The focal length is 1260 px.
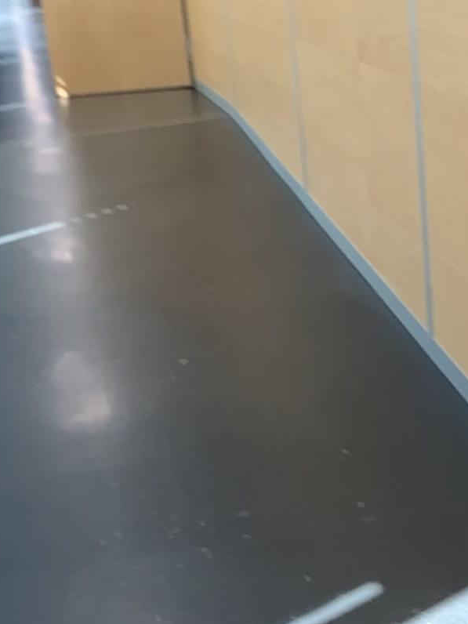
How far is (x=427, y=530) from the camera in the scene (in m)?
2.99

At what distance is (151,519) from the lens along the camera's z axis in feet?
10.3

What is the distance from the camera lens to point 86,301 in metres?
4.58

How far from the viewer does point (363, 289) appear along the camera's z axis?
14.7 feet

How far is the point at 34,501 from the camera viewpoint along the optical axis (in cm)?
328

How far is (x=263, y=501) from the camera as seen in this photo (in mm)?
3175

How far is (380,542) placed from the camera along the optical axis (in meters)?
2.97

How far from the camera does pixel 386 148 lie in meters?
3.93

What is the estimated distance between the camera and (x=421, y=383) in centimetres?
373
